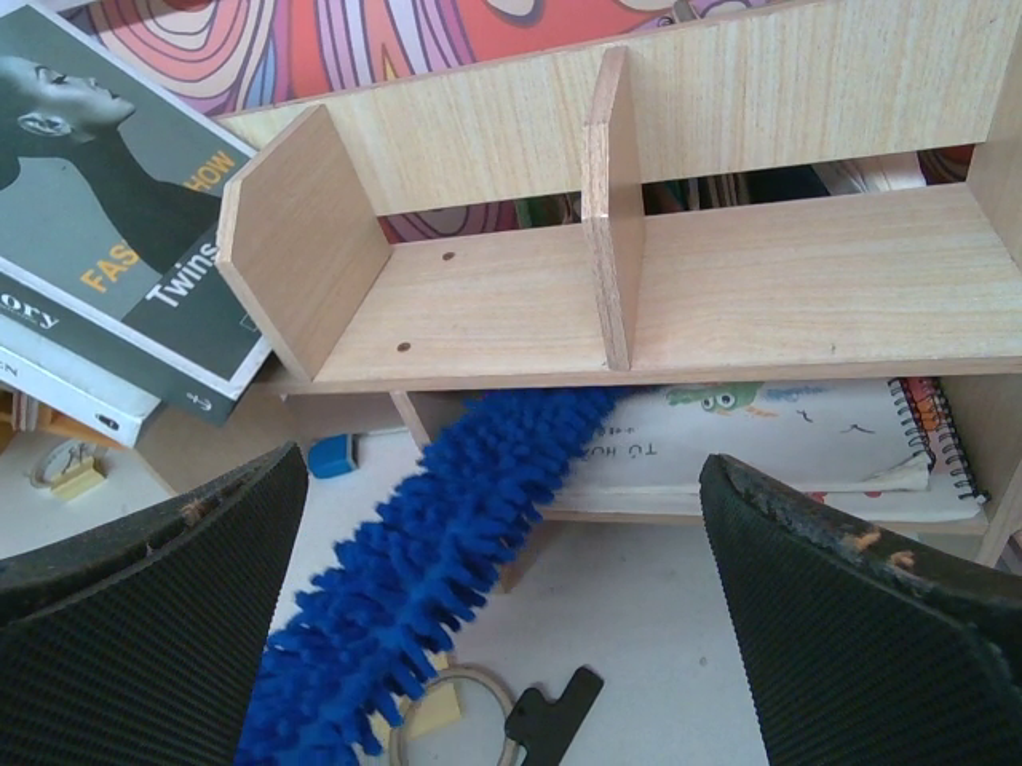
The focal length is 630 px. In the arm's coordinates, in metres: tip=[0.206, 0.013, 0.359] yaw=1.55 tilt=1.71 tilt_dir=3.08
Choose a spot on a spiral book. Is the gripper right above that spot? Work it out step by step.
Spiral book: at (818, 434)
Going straight down, the gripper lands at: (579, 666)
Error right in the picture ≈ 0.147 m
Error up in the picture ≈ 0.173 m
Picture right, in the arm's axes = (cos(yaw), sin(yaw)) = (cos(1.55), sin(1.55)) = (0.021, 1.000)
Picture up, in the arm's axes = (-sin(yaw), cos(yaw)) = (-1.000, 0.021)
Move = error right · picture right + error up · picture up = 0.147 · (0.021, 1.000) + 0.173 · (-1.000, 0.021) = (-0.170, 0.151) m
New position = tip + move = (0.206, 0.013) + (-0.170, 0.151) = (0.036, 0.164) m
Distance to move = √((-0.170)² + 0.151²) = 0.227 m
Lined up (within 0.02 m)? 0.227 ≥ 0.02, so no
